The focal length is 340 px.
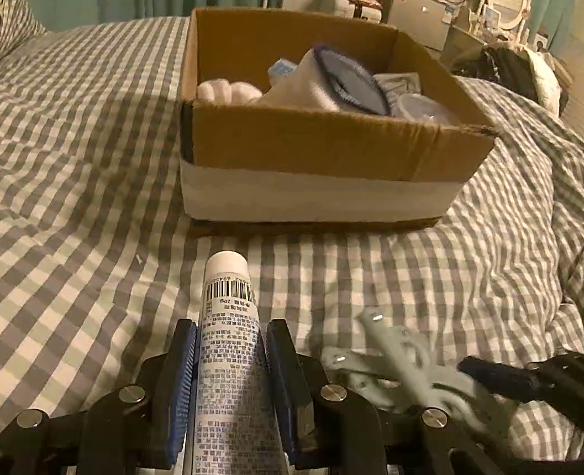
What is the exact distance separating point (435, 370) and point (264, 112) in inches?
6.50

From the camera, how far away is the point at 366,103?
19.0 cm

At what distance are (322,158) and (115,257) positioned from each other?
5.74 inches

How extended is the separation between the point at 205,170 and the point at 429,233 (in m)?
0.188

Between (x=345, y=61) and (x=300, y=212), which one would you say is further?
(x=300, y=212)

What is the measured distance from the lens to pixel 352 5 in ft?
4.648

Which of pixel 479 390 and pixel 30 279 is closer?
pixel 30 279

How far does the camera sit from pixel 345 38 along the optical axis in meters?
0.303

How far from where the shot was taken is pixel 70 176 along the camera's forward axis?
225 millimetres

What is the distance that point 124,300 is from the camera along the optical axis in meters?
0.179

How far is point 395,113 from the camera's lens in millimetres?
229

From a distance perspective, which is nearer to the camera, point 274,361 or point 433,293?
point 274,361

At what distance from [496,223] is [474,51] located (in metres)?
1.292

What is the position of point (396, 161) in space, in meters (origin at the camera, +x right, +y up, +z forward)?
(0.066, 0.046, 0.201)

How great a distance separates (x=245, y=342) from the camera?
0.105 metres

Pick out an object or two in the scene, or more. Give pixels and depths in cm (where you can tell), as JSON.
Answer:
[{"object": "dark bag", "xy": [507, 69]}, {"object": "white printed tube", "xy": [229, 363], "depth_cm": 9.6}, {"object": "cardboard box", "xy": [330, 141], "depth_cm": 18.0}]

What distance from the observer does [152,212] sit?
0.236 meters

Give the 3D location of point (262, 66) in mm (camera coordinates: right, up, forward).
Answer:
(-24, 172, 312)
